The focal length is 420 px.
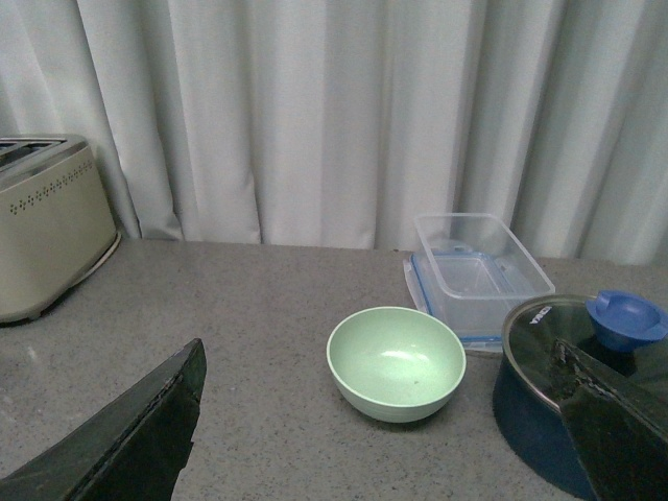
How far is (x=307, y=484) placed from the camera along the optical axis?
0.34 metres

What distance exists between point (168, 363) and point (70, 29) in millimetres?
633

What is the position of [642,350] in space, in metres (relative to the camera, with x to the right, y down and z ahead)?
(0.244, 0.075, 0.326)

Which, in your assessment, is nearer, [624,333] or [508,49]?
[624,333]

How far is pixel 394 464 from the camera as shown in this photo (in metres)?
0.36

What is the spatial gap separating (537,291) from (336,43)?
39.6cm

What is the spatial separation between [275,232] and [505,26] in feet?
1.44

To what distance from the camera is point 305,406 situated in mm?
412

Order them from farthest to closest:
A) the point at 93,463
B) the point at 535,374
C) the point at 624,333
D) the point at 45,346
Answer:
the point at 45,346, the point at 535,374, the point at 624,333, the point at 93,463

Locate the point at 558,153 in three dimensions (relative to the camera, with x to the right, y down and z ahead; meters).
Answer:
(0.330, -0.150, 0.607)

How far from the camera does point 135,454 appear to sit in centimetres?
7.2

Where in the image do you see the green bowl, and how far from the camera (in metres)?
(397,361), 0.449 metres

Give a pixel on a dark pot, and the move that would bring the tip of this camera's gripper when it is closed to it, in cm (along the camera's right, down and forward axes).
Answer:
(517, 419), offset (14.9, 11.8, 25.4)

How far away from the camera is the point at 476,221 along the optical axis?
2.106 feet

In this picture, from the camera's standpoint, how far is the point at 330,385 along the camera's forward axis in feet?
1.42

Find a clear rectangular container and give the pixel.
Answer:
(480, 266)

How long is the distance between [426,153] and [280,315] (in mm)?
311

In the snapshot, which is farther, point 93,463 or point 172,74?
point 172,74

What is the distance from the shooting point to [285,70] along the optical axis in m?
0.55

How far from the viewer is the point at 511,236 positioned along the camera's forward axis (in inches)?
22.80
